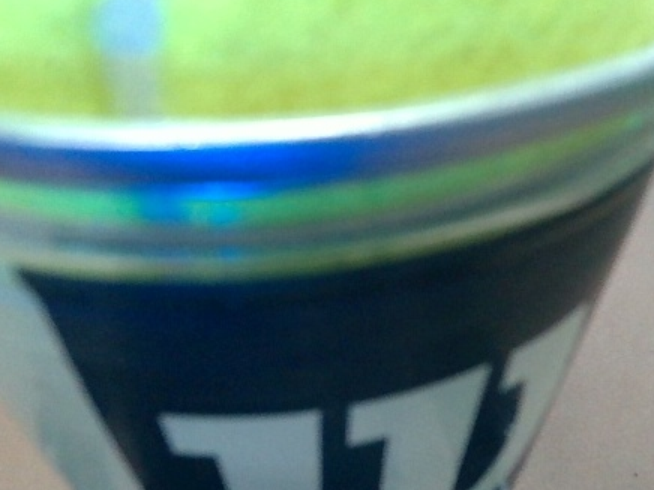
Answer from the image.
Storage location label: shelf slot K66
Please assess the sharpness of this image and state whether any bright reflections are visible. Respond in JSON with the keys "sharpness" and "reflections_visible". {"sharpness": "blurry", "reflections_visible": true}
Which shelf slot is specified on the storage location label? K66
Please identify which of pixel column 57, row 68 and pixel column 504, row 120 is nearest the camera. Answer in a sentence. Comparing how far pixel column 57, row 68 and pixel column 504, row 120 are from the camera, the nearer is pixel column 504, row 120.
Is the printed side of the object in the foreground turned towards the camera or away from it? Towards the camera
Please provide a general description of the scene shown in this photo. The photo is a close view of a cylindrical container with a shiny metallic rim and a yellow-green top. Its side carries a dark label with large pale markings, and a plain pinkish-beige surface is visible behind it.
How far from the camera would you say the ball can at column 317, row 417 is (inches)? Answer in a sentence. The distance from the camera to the ball can at column 317, row 417 comes out to 2.1 inches.
